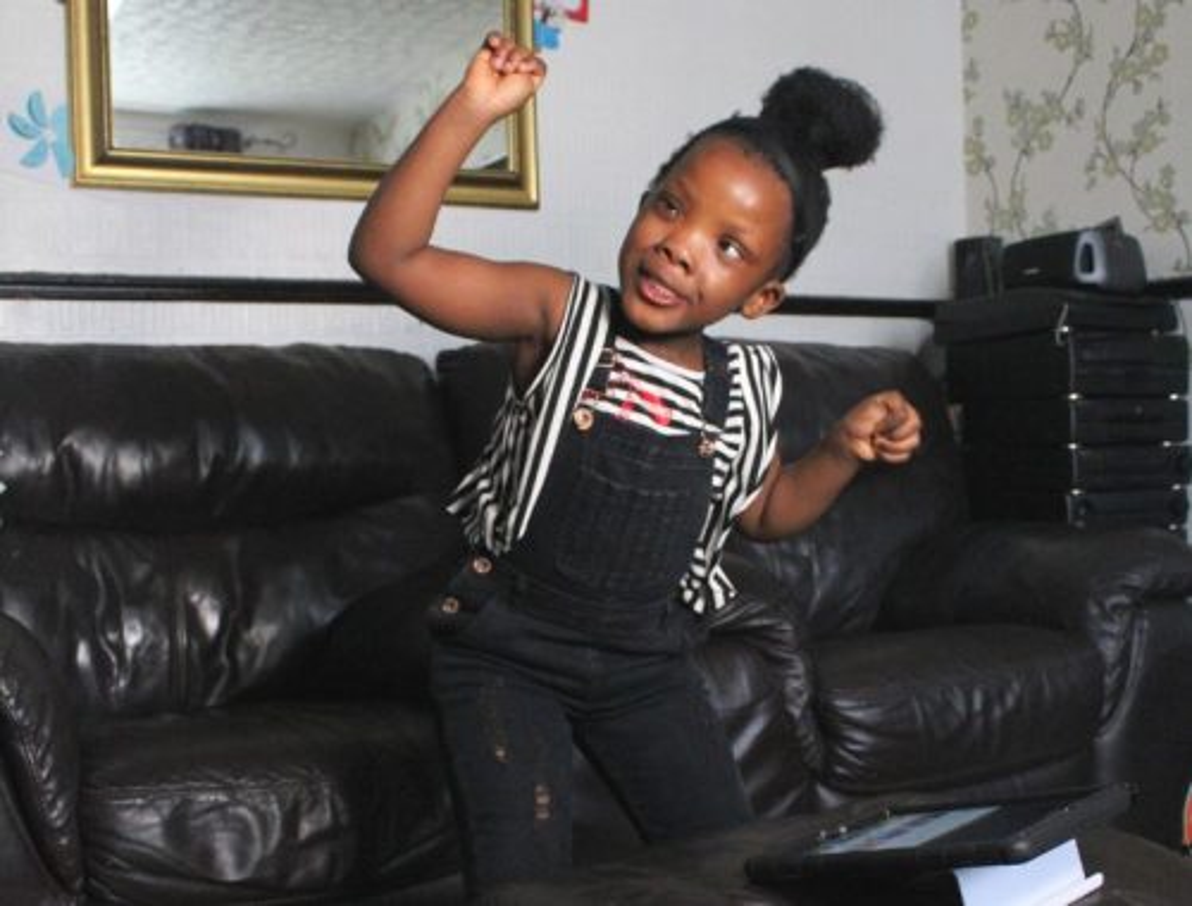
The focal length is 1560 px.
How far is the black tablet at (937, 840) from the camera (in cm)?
113.3
